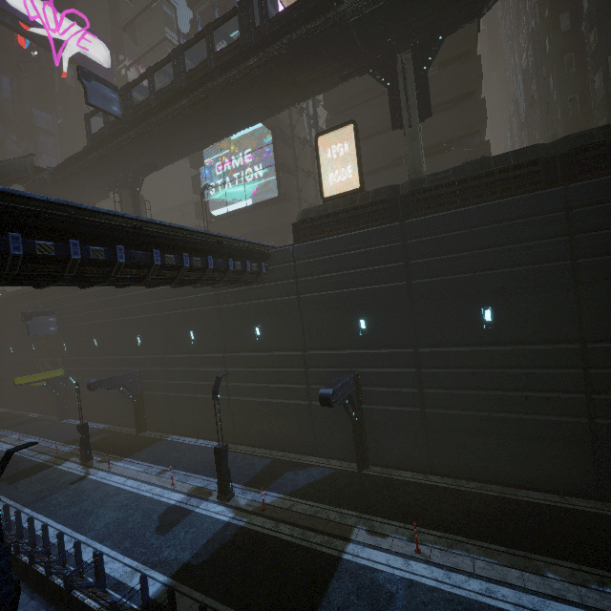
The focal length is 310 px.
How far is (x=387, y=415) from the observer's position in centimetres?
1505

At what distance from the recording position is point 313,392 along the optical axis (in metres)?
16.9

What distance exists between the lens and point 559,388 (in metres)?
11.8

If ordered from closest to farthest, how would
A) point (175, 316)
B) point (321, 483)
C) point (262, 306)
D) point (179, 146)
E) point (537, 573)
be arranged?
point (537, 573), point (321, 483), point (262, 306), point (175, 316), point (179, 146)

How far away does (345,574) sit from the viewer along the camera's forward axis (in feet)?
31.6

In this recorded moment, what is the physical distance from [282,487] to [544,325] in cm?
1347

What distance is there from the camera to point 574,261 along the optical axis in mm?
11711

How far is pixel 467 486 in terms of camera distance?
1320 cm

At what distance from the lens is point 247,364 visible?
1898cm

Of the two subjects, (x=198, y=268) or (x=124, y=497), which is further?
(x=124, y=497)

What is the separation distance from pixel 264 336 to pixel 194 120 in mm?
17374

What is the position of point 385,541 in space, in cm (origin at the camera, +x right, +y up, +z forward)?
(279, -827, 1069)

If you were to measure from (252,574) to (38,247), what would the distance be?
11850mm

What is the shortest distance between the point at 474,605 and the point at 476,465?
6.15 meters

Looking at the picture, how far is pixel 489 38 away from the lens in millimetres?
53844

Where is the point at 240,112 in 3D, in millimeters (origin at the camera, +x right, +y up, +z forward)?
(-4820, 14248, 22516)

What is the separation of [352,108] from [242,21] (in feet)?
35.4

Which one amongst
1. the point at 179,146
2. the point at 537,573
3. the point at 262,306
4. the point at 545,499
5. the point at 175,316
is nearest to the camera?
the point at 537,573

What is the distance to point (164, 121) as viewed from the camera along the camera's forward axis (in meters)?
22.7

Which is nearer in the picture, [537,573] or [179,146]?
[537,573]

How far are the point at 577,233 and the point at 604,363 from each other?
192 inches

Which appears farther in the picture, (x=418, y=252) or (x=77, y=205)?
(x=418, y=252)

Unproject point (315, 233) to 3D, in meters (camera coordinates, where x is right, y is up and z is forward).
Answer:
(0.56, 4.00, 16.95)
